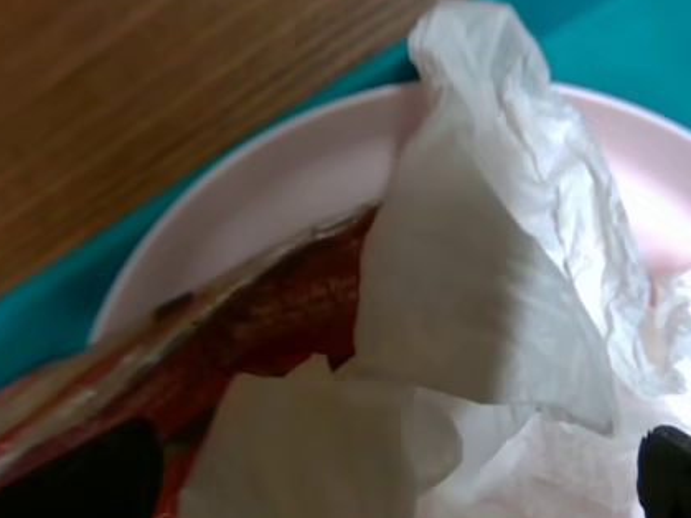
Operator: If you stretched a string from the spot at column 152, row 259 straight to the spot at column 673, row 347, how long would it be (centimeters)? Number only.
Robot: 12.2
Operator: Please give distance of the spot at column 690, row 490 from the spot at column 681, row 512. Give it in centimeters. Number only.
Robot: 0.5
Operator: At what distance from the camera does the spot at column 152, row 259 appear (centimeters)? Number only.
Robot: 12.8
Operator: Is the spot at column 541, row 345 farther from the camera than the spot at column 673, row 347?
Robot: Nope
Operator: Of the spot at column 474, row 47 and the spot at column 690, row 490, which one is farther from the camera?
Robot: spot at column 474, row 47
